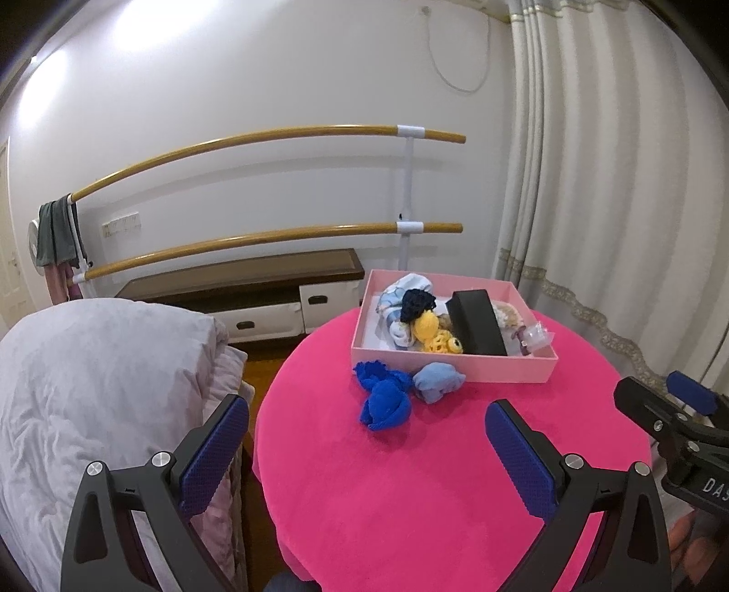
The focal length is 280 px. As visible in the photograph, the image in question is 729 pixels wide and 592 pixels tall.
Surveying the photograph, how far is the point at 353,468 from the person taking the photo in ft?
0.90

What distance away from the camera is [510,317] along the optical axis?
0.46m

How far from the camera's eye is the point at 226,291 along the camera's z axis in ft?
4.07

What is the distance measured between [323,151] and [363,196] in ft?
1.08

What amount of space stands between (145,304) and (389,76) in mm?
1465

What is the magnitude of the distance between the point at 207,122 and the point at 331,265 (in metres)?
1.02

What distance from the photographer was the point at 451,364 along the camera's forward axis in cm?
36.3

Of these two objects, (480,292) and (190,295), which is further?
(190,295)

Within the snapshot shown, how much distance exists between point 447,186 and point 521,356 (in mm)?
1399

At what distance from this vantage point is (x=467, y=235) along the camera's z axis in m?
1.69

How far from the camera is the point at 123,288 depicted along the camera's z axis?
1.25 m

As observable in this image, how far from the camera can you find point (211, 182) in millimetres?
1207

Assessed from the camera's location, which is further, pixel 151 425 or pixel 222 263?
pixel 222 263

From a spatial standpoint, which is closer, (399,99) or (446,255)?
(399,99)

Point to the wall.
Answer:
(137, 55)

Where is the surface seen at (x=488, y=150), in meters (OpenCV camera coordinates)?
(0.728, -0.999, 1.377)

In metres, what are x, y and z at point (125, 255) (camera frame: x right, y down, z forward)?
(-1.506, -0.385, 1.265)

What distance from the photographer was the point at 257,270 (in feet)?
4.41
